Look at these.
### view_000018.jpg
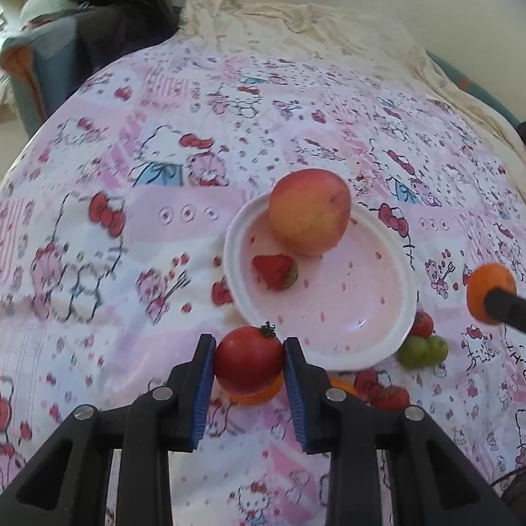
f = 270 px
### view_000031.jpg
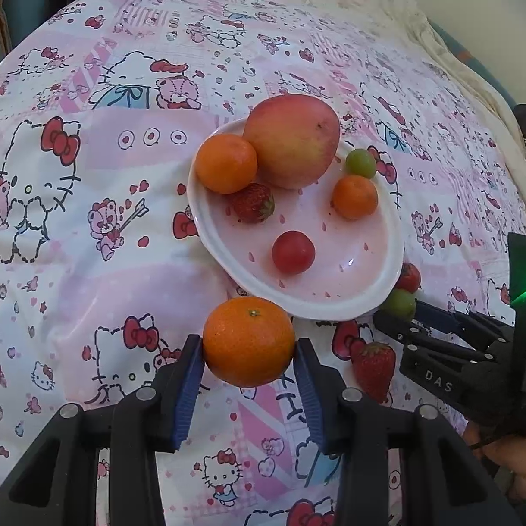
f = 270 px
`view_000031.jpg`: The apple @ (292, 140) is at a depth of 165mm.
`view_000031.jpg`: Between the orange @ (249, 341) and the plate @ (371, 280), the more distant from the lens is the plate.
